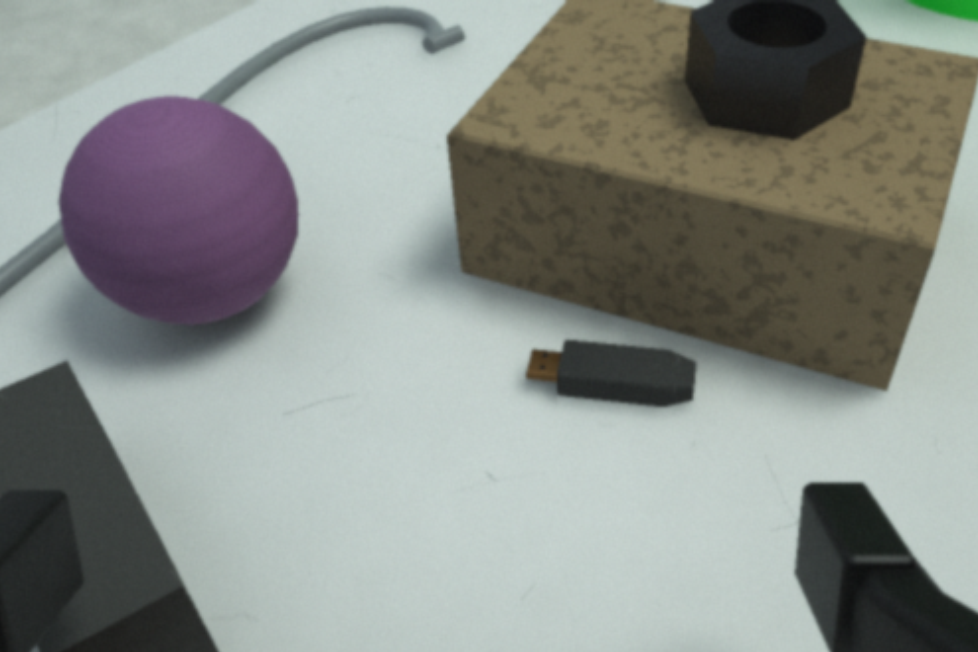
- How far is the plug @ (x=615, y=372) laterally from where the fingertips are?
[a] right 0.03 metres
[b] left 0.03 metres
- a
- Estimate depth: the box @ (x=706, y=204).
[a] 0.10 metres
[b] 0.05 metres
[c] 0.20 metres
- c
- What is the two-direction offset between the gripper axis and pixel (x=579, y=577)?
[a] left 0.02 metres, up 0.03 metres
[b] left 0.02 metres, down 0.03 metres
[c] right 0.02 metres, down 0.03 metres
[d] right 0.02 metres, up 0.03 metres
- c
